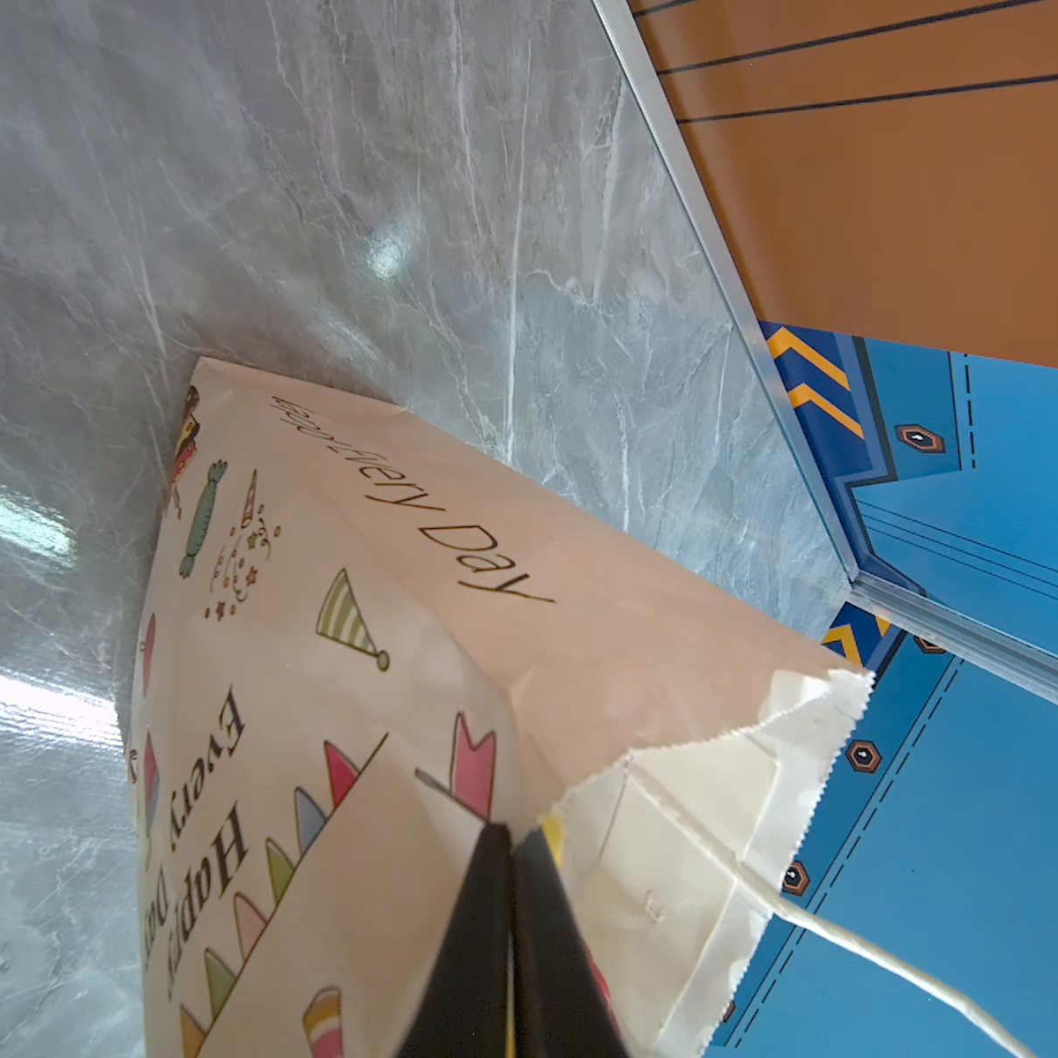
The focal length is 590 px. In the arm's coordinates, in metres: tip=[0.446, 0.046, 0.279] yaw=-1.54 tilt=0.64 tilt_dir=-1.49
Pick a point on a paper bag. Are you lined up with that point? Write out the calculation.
Paper bag: at (424, 659)
Where the gripper would land, going straight down: (463, 786)
Gap right in the image ≈ 0.004 m
Gap up in the image ≈ 0.013 m
Image right, in the arm's axes = (cos(yaw), sin(yaw)) = (cos(-1.54), sin(-1.54)) = (0.031, -1.000)
Image up, in the arm's axes = (-sin(yaw), cos(yaw)) = (1.000, 0.031)
Move = gap right · image right + gap up · image up = 0.004 · (0.031, -1.000) + 0.013 · (1.000, 0.031) = (0.013, -0.004) m
New position = tip + move = (0.446, 0.046) + (0.013, -0.004) = (0.459, 0.042) m
Distance to move = √(0.013² + (-0.004)²) = 0.014 m
Lined up (within 0.02 m)? 0.014 < 0.02, so yes
